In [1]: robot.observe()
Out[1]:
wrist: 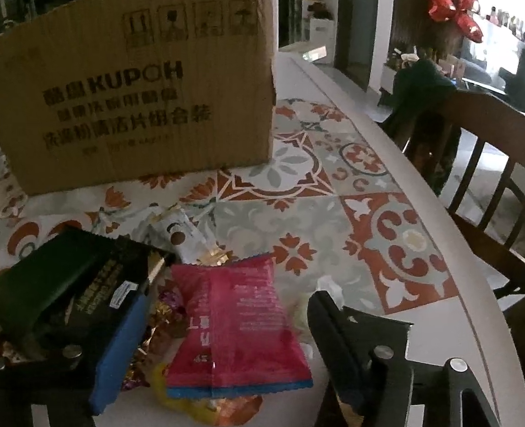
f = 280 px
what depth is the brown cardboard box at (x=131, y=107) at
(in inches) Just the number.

6.7

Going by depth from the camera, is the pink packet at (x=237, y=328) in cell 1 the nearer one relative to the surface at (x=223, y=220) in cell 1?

yep

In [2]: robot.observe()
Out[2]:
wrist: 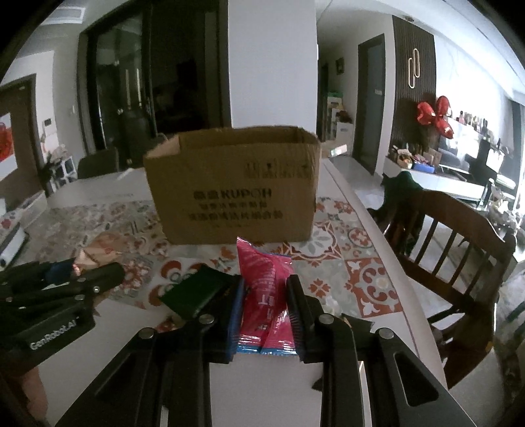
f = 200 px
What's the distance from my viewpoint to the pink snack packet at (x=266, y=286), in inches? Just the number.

4.4

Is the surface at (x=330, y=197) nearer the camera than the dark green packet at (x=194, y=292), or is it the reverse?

dark green packet at (x=194, y=292)

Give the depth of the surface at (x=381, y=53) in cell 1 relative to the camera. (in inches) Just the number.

80.7

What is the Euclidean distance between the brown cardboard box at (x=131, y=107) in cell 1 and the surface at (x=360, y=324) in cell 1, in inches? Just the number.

7.6

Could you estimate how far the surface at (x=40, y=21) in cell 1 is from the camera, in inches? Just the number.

4.1

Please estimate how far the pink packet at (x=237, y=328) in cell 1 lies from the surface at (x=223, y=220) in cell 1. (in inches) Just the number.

3.6

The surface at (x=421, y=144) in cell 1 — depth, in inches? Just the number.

14.4

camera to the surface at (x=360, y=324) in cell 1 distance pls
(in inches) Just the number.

5.0

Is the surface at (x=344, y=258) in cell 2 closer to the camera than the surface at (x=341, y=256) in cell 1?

nope

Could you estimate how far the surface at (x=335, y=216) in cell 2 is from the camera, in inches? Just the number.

14.5

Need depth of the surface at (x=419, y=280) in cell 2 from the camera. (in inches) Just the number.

14.6

